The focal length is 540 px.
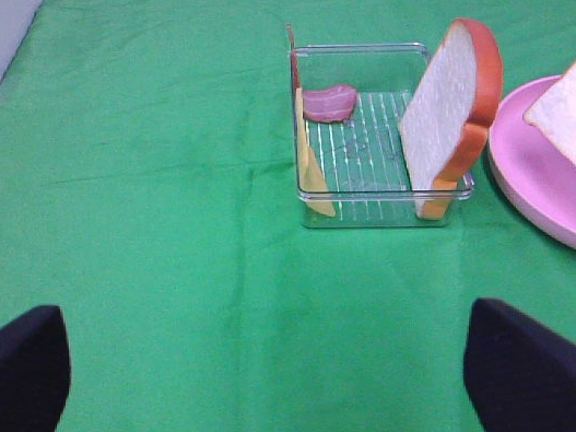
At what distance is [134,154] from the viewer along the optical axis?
0.495 metres

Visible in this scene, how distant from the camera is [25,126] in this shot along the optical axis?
1.699 feet

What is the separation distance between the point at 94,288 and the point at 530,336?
36.3 cm

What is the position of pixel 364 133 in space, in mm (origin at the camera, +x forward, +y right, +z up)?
(516, 73, 78)

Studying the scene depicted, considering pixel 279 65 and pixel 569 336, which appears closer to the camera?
pixel 569 336

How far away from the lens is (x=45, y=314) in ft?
0.355

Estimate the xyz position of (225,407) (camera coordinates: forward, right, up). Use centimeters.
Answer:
(35.7, -4.1, -12.5)

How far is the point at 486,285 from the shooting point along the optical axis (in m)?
0.416

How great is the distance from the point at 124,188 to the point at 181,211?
0.060 m

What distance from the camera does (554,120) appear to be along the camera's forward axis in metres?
0.449

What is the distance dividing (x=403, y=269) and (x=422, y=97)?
5.84 inches

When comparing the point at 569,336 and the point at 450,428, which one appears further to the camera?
the point at 569,336

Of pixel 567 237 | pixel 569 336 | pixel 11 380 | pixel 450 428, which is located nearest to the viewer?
pixel 11 380

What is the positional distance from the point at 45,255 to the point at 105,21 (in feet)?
1.100

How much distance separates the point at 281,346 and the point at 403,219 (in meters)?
0.146

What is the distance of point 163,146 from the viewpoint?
1.649 ft

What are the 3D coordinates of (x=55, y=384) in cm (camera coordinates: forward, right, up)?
(11.2, -4.8, -3.5)

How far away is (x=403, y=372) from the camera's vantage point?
14.70 inches

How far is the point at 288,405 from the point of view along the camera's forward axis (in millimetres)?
359

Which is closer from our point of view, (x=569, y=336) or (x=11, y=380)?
(x=11, y=380)

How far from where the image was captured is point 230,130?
0.517 metres

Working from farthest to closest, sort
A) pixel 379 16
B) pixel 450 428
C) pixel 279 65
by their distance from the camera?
pixel 379 16 → pixel 279 65 → pixel 450 428

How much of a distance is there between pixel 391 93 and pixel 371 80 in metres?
0.025
